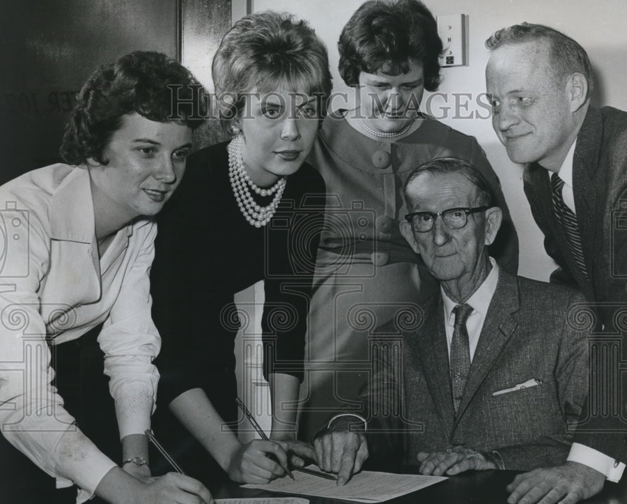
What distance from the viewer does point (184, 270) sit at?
2.39 meters

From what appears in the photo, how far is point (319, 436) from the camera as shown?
7.81 feet

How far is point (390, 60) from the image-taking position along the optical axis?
2415 mm

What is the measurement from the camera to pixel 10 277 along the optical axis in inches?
91.3

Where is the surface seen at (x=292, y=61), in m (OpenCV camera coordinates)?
(-0.06, -0.59, 2.37)

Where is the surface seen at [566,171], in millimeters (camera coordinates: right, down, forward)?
(810, -256, 2425)

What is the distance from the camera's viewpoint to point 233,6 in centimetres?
243

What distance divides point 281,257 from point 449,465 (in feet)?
2.66

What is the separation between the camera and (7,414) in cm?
233

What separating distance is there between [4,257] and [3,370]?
1.12 ft

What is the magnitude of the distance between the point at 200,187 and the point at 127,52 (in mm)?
488

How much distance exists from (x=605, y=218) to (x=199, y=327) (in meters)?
1.33

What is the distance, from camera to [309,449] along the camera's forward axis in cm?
237

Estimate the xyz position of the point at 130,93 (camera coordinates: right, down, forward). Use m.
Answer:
(-0.56, -0.48, 2.33)

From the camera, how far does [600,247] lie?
7.94ft

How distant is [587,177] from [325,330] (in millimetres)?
967

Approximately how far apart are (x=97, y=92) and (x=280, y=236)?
28.4 inches

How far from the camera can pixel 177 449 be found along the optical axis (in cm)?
234
